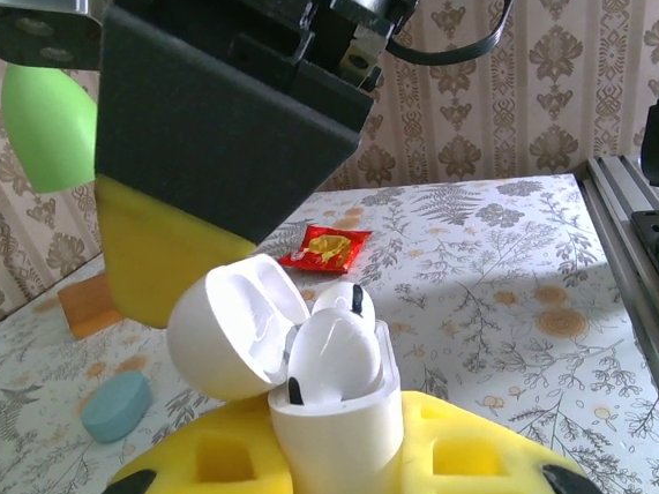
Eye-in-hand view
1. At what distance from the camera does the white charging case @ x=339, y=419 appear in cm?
6.1 centimeters
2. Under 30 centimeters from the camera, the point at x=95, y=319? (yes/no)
no
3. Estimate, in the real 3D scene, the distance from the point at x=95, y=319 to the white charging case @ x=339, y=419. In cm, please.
51.8 centimeters
